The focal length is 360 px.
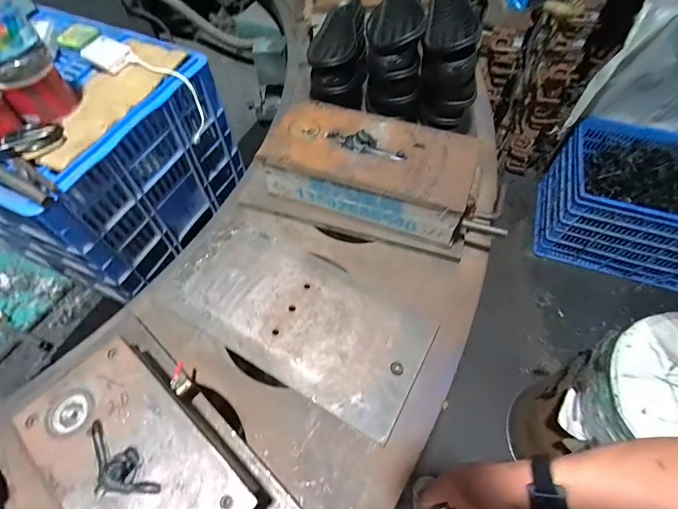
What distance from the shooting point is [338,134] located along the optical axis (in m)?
0.676

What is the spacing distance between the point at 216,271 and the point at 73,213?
241 millimetres

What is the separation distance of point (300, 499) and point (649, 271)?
124.7cm

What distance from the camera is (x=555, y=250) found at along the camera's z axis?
1.328 m

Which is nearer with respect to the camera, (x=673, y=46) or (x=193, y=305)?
(x=193, y=305)

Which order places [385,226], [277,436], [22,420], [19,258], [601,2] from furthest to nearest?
[601,2]
[19,258]
[385,226]
[277,436]
[22,420]

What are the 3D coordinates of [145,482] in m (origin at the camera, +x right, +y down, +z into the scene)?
(-0.217, 0.256, 0.406)

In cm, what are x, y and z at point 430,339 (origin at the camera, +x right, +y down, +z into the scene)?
(15.8, 14.7, 62.4)

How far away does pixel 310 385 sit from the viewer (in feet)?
1.836

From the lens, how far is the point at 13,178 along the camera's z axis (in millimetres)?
507

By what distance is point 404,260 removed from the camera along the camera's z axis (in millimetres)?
704

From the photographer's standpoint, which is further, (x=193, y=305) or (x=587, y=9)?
(x=587, y=9)

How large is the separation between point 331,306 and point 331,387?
5.28 inches

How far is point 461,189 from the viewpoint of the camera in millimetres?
628

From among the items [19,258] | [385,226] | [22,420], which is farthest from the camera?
[19,258]

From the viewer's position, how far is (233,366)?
0.591m

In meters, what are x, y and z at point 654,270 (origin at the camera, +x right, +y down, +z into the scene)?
(0.980, 0.049, 1.123)

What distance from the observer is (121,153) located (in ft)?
2.064

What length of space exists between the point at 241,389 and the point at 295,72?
837mm

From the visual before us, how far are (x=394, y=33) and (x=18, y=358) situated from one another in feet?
3.570

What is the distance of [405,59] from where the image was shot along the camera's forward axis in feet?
2.279

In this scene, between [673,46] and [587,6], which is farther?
[587,6]

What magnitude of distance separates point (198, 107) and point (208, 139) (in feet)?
0.303
